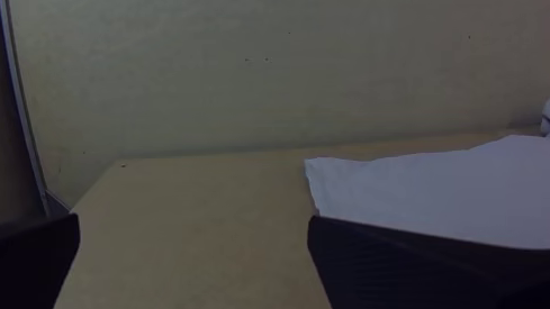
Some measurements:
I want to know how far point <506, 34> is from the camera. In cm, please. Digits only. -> 54.4
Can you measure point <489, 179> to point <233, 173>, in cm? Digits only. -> 31.6
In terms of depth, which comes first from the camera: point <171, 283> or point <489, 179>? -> point <171, 283>
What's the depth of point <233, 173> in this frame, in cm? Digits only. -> 48.6
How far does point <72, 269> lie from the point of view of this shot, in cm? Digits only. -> 30.0
